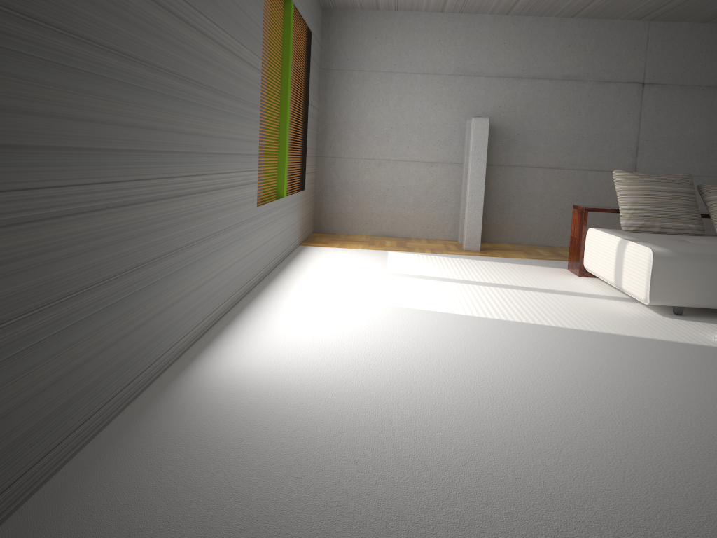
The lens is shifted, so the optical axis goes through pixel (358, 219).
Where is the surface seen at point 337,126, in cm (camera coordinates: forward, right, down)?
(875, -30, -131)

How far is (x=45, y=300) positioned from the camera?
195 cm

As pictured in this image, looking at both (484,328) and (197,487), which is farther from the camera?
(484,328)

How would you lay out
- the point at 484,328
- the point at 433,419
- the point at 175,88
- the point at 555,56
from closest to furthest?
1. the point at 433,419
2. the point at 175,88
3. the point at 484,328
4. the point at 555,56

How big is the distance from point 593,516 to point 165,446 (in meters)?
1.51

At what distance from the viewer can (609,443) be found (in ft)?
8.27

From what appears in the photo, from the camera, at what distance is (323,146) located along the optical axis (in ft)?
28.8

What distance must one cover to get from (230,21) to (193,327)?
75.2 inches

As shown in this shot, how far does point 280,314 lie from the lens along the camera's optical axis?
4.27m

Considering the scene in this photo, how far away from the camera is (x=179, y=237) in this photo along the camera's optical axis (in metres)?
3.18

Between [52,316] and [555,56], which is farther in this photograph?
[555,56]

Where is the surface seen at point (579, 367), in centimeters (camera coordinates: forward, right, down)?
(347, 124, 83)

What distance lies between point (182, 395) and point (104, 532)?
1018mm

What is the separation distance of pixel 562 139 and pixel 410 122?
2.12m

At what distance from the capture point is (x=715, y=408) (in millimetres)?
2970

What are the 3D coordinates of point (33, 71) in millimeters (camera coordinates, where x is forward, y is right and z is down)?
(1817, -955, -435)

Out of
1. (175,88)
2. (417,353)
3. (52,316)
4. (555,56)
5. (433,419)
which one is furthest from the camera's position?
(555,56)

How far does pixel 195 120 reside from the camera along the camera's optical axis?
3330 millimetres

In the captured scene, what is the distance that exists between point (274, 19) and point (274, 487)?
496 centimetres

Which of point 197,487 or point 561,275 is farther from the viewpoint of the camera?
point 561,275

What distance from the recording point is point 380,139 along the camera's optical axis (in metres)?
8.73

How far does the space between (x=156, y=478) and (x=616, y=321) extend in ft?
11.7

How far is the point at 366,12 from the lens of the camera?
8.57m
